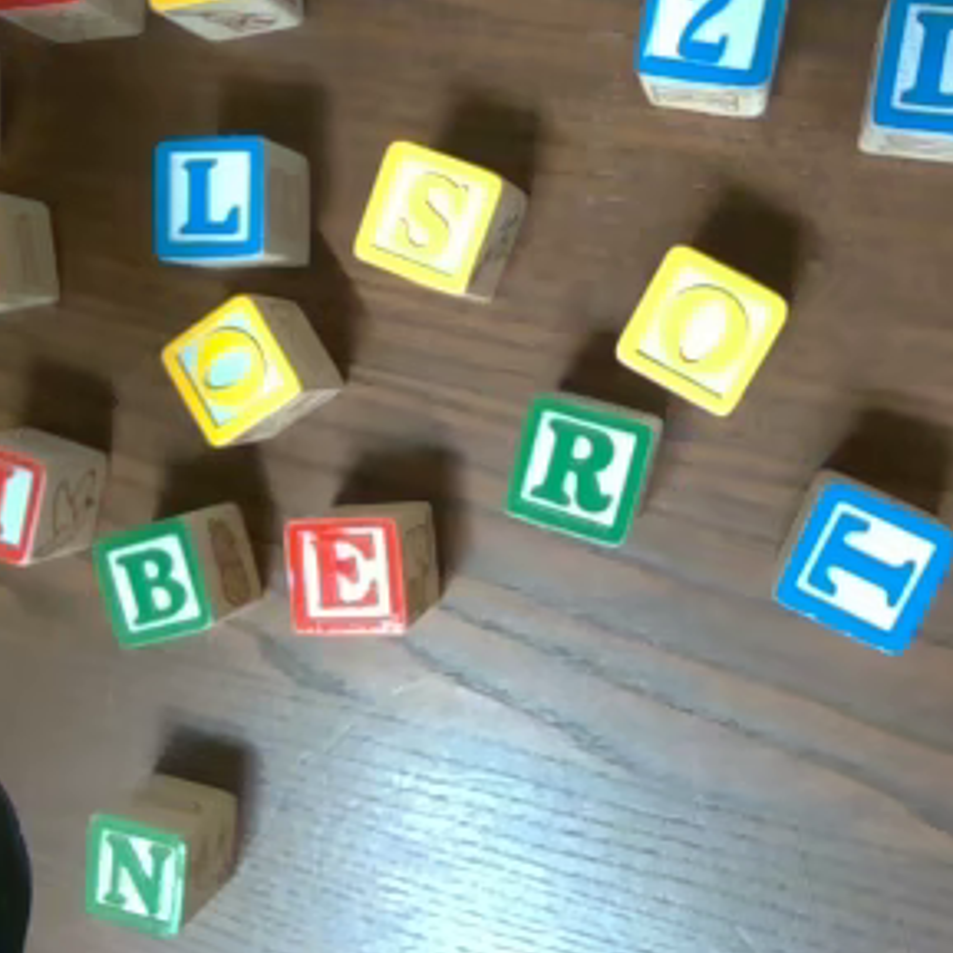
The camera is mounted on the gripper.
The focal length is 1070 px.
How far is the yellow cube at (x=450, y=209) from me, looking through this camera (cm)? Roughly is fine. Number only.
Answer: 25
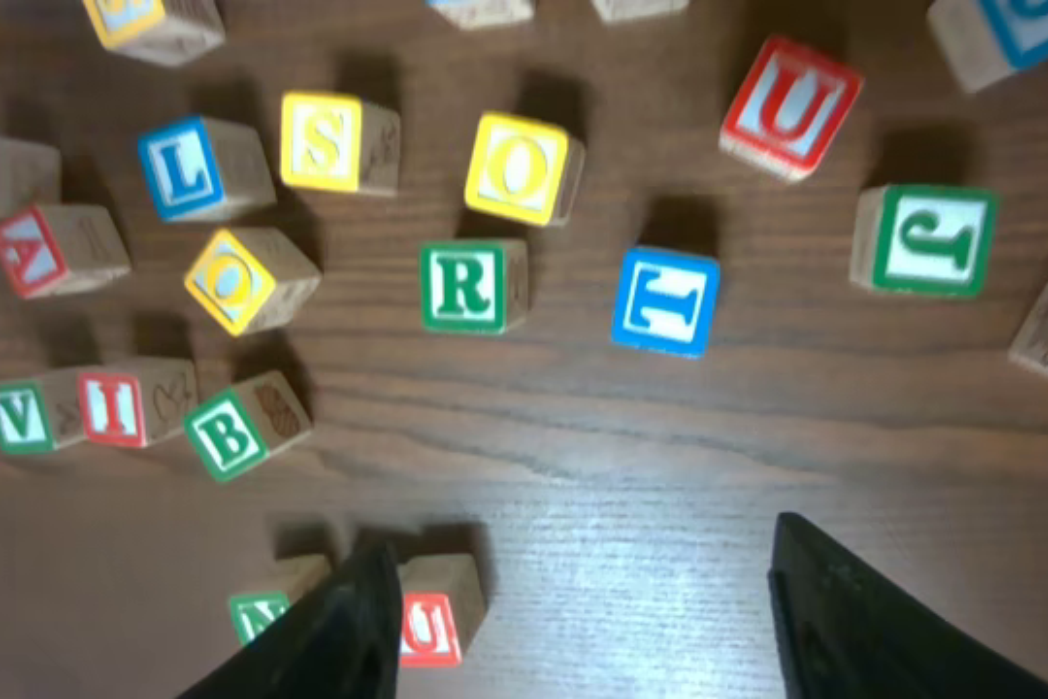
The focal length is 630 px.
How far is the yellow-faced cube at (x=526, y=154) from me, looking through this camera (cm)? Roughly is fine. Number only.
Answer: 20
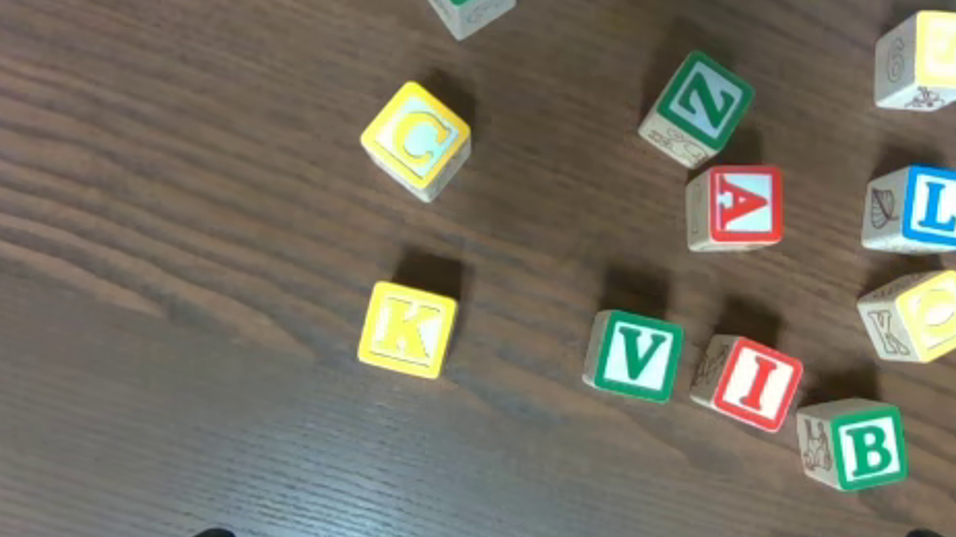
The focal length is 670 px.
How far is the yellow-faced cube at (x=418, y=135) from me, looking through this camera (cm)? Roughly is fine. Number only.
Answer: 24
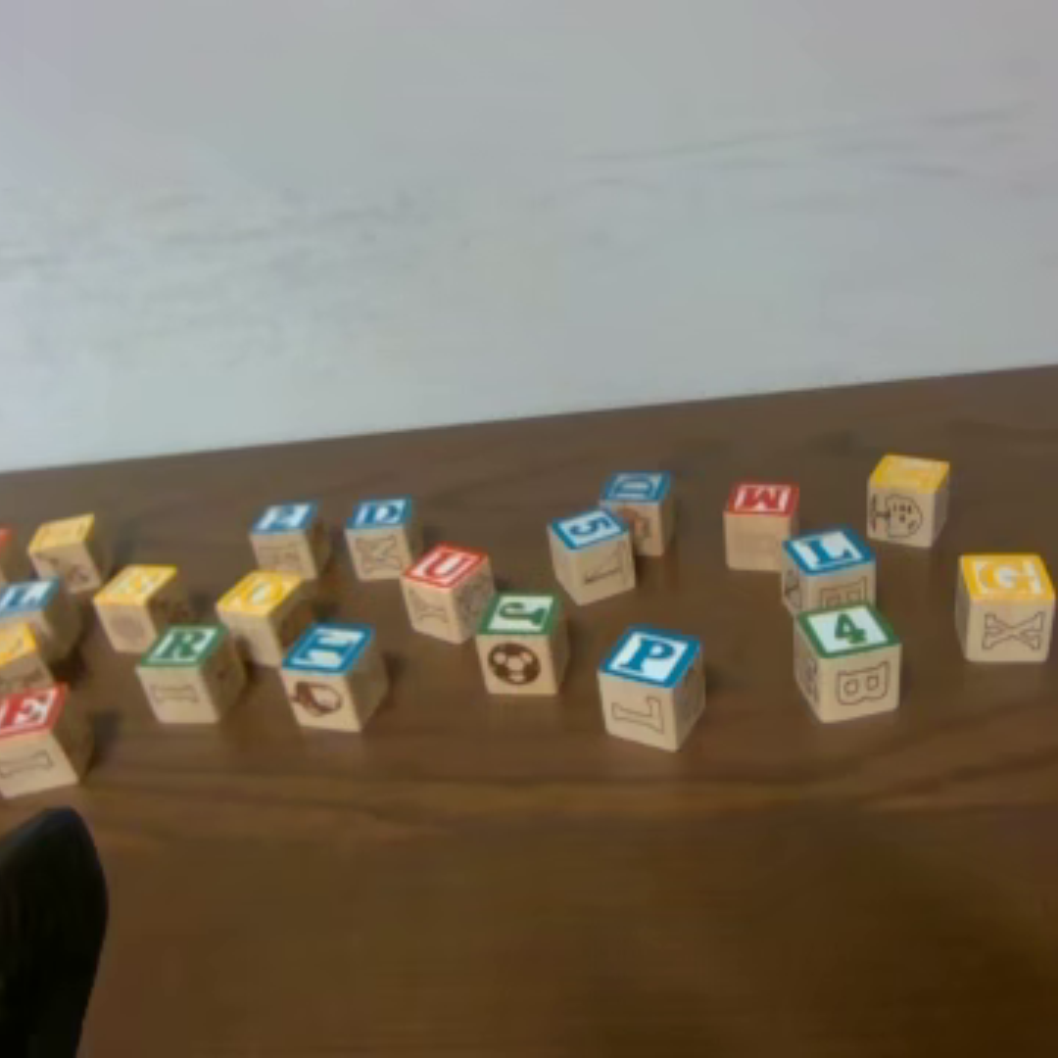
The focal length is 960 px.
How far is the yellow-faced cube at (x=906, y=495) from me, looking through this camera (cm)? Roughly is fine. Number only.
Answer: 43
